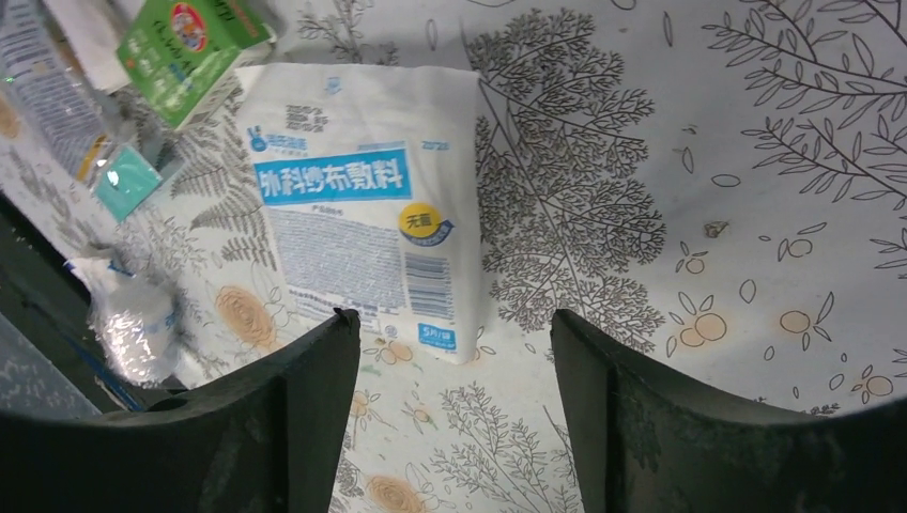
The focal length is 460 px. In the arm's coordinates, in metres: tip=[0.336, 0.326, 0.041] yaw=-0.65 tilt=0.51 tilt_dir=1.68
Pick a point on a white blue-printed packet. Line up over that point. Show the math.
White blue-printed packet: pixel (360, 130)
Spot straight below the gripper: (478, 284)
Gap right in the picture ≈ -0.037 m
Gap up in the picture ≈ 0.054 m
Picture right, in the arm's axes = (cos(yaw), sin(yaw)) = (cos(-0.65), sin(-0.65)) = (0.796, -0.605)
Picture up, in the arm's axes = (-sin(yaw), cos(yaw)) = (0.605, 0.796)
Move = gap right × picture right + gap up × picture up = -0.037 × (0.796, -0.605) + 0.054 × (0.605, 0.796) = (0.003, 0.065) m
New position = tip + move = (0.336, 0.326) + (0.003, 0.065) = (0.339, 0.391) m
Length of the move = √(0.003² + 0.065²) = 0.065 m
Lined up already (within 0.02 m)? 0.065 ≥ 0.02, so no
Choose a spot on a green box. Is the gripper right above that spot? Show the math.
Green box: pixel (194, 40)
Spot straight below the gripper: (478, 284)
Gap right in the picture ≈ -0.104 m
Gap up in the picture ≈ 0.078 m
Picture right, in the arm's axes = (cos(yaw), sin(yaw)) = (cos(-0.65), sin(-0.65)) = (0.796, -0.605)
Picture up, in the arm's axes = (-sin(yaw), cos(yaw)) = (0.605, 0.796)
Move = gap right × picture right + gap up × picture up = -0.104 × (0.796, -0.605) + 0.078 × (0.605, 0.796) = (-0.036, 0.125) m
New position = tip + move = (0.336, 0.326) + (-0.036, 0.125) = (0.300, 0.451) m
Length of the move = √((-0.036)² + 0.125²) = 0.130 m
Lined up (within 0.02 m)? 0.130 ≥ 0.02, so no
